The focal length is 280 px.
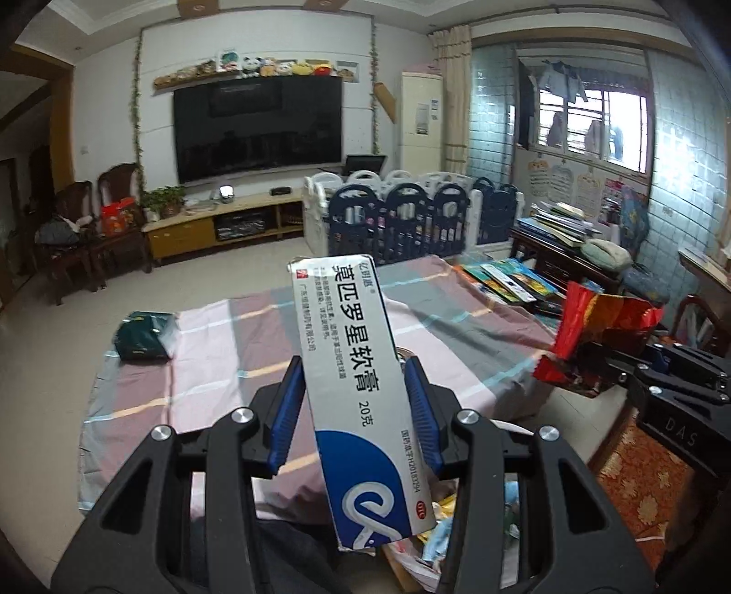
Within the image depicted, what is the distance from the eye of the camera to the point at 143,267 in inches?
82.63

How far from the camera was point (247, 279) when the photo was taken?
1889 mm

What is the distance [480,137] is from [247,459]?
336.0 cm

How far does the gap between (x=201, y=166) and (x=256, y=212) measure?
781 millimetres

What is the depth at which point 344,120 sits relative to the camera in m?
2.53

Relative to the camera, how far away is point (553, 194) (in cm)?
286.1

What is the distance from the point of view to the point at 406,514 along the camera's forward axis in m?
0.08

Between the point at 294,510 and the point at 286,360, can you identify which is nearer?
the point at 294,510

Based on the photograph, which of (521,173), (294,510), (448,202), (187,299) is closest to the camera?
(294,510)

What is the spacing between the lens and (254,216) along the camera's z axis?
2313 mm

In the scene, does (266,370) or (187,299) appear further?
(187,299)

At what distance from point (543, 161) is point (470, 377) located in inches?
150.77

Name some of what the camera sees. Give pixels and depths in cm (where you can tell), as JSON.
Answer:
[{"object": "dark green plastic packet", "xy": [141, 336], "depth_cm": 47.9}, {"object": "silver-and-blue cardboard ointment box", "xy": [357, 392], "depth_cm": 10.3}, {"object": "crumpled red-and-gold foil wrapper", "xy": [589, 329]}]

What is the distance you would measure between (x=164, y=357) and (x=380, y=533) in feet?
1.98

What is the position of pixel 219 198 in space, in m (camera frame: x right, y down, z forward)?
(-1.255, -0.890, 2.313)

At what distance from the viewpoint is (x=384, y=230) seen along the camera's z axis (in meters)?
1.85

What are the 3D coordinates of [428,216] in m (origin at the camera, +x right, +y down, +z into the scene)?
(0.535, -0.550, 1.914)

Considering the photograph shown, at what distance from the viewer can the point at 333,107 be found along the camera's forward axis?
94.00 inches
